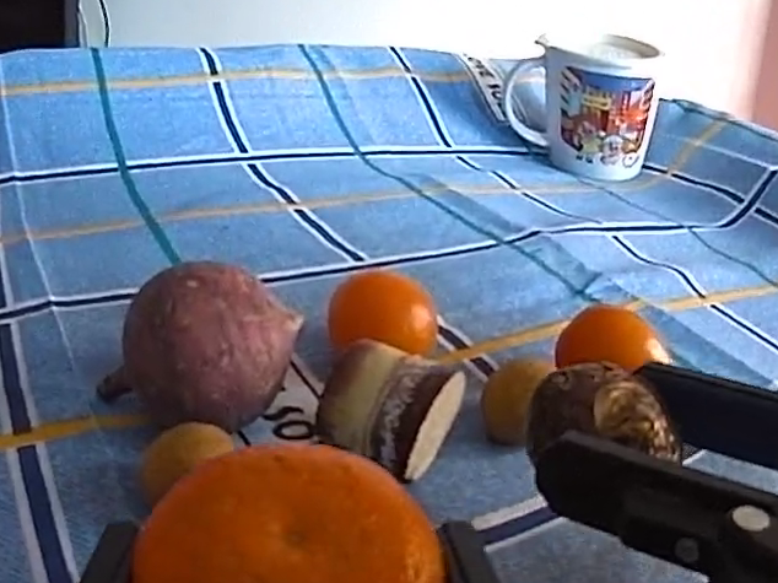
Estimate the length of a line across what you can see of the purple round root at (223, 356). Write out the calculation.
Actual span ≈ 4.6 cm
Edges: (123, 322), (284, 378)
Span in the image = √((284 - 123)² + (378 - 322)²) = 170 px
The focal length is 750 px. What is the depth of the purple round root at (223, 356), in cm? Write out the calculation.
Distance from the camera = focal length · actual span / span in the image = 750 · 4.6 / 170 = 20.3 cm
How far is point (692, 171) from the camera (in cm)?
48.7
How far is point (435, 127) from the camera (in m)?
0.519
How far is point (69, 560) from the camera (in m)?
0.167
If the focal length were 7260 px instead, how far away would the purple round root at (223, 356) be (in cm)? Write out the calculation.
Distance from the camera = focal length · actual span / span in the image = 7260 · 4.6 / 170 = 196.4 cm
